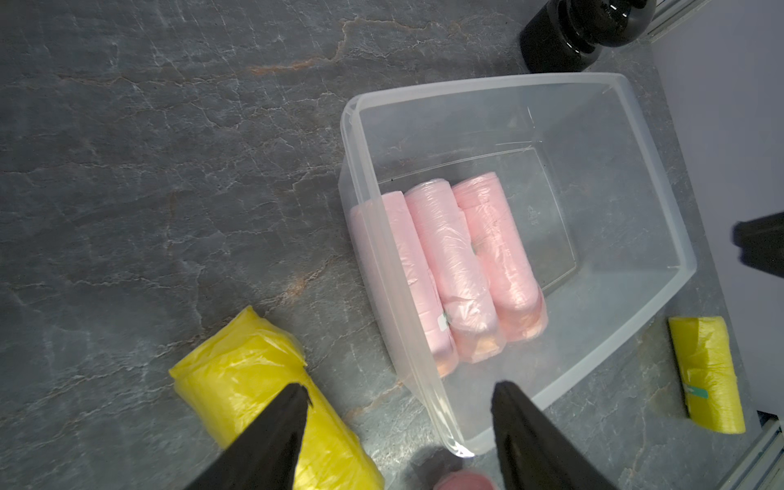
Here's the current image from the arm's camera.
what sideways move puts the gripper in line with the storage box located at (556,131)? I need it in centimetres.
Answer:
19.0 to the right
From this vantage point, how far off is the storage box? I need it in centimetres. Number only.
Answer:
32.3
